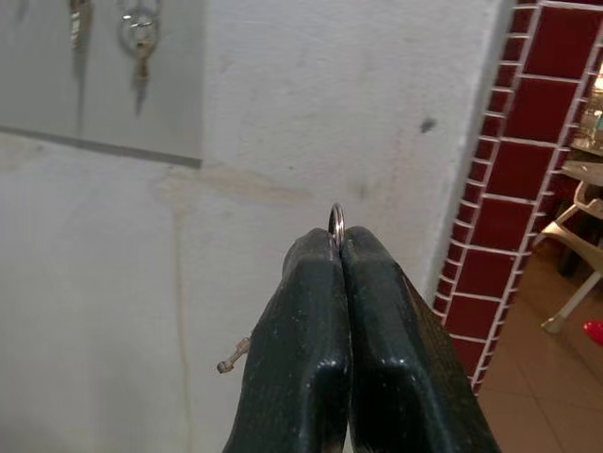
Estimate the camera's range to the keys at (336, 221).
102 millimeters
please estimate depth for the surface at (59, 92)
432 millimeters
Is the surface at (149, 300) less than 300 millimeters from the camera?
no
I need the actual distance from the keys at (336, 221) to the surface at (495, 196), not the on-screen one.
314 millimeters
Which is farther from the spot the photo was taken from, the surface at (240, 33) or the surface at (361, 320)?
the surface at (240, 33)
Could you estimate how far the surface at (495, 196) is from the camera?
362 millimeters
